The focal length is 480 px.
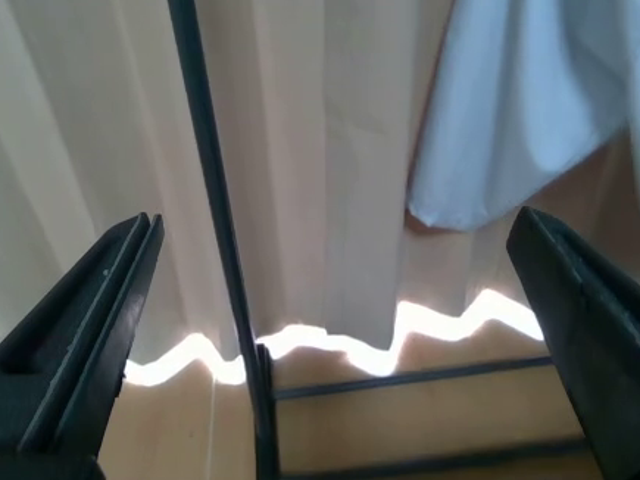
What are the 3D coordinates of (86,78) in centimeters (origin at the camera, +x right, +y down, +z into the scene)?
(-29.3, -20.2, 59.0)

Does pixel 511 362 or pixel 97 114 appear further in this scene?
pixel 511 362

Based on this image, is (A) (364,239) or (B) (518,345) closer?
(A) (364,239)

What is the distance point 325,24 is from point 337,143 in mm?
158

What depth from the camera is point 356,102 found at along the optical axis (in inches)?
24.81

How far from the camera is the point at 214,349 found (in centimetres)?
97.0

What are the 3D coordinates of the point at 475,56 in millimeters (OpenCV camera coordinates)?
(195, -231, 619)

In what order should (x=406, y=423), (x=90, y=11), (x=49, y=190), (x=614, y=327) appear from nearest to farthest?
(x=614, y=327) < (x=90, y=11) < (x=49, y=190) < (x=406, y=423)

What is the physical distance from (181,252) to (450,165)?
1.509 ft

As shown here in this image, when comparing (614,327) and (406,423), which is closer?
(614,327)

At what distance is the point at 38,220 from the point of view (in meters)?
0.747

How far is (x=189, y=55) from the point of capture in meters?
0.414

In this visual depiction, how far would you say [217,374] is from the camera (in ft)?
3.159

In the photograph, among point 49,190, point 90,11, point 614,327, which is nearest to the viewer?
point 614,327

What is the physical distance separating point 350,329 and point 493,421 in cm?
29.7

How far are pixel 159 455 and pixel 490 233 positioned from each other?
0.706 meters

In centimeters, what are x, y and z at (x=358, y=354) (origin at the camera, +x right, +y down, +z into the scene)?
(7.4, 22.8, 97.2)

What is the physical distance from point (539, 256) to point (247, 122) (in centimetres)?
58.1

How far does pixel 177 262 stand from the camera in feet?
2.779

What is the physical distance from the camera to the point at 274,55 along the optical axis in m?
0.637

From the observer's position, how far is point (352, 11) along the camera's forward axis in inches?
22.03

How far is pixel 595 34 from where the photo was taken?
53.1 cm

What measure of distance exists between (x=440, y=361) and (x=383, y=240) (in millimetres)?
334
